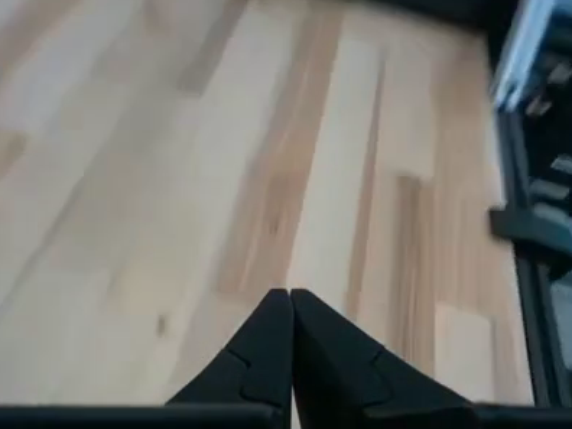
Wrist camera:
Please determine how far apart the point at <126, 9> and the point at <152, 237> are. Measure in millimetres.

The distance is about 245 millimetres.

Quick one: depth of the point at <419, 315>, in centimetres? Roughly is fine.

27 centimetres from the camera.

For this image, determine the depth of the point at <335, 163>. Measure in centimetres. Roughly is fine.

The point at <335, 163> sits about 33 centimetres away.

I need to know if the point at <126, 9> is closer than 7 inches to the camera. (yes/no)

No

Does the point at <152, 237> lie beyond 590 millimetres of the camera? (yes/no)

No

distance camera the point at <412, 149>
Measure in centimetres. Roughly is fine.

Roughly 36 centimetres from the viewpoint.

